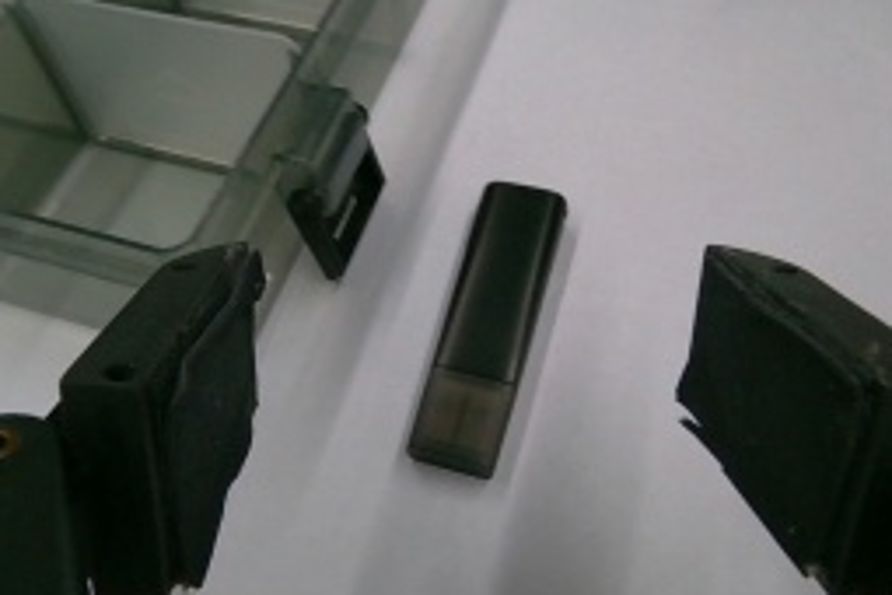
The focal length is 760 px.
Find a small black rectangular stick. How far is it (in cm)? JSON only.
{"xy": [487, 330], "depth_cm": 14.4}
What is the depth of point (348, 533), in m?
0.132
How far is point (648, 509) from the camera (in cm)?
13.3
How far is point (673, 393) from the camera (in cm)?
14.4
